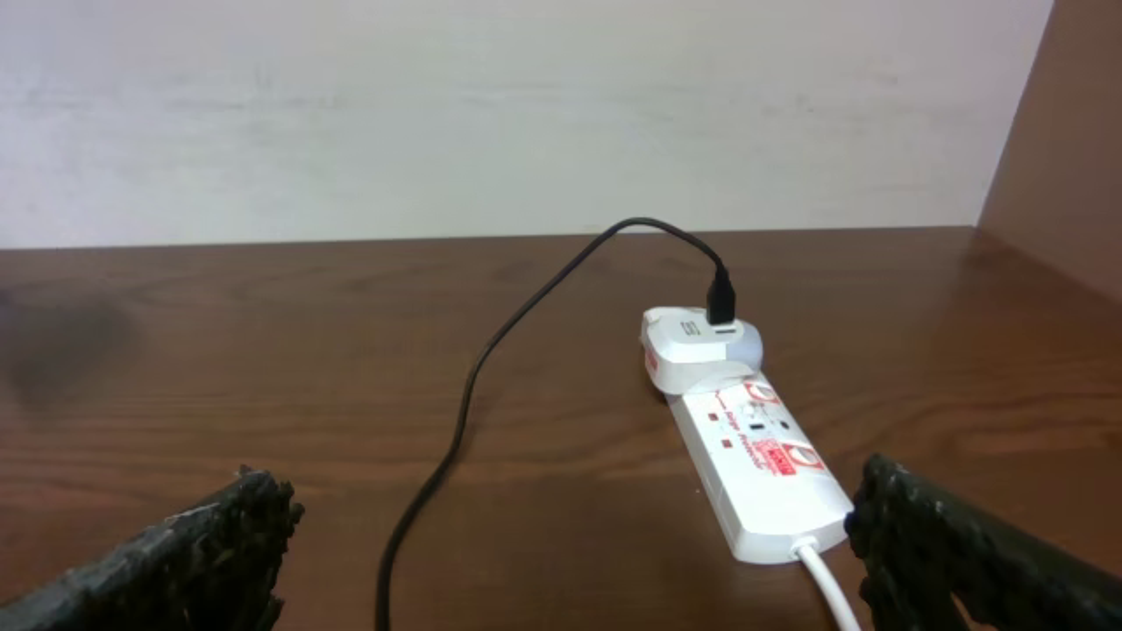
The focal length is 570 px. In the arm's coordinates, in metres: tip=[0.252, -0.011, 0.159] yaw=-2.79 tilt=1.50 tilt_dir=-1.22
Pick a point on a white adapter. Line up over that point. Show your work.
White adapter: pixel (781, 502)
Where the gripper would land: below the image
Gap right in the image ≈ 0.109 m
Gap up in the image ≈ 0.134 m
Image right, in the arm's axes = (cos(yaw), sin(yaw)) = (cos(-2.79), sin(-2.79)) = (-0.939, -0.344)
Image up, in the arm's axes = (-sin(yaw), cos(yaw)) = (0.344, -0.939)
Move = gap right × image right + gap up × image up = 0.109 × (-0.939, -0.344) + 0.134 × (0.344, -0.939) = (-0.056, -0.163) m
New position = tip + move = (0.252, -0.011) + (-0.056, -0.163) = (0.196, -0.174) m
Length of the move = √((-0.056)² + (-0.163)²) = 0.172 m
Lined up to begin with (within 0.02 m)? 0.172 ≥ 0.02, so no
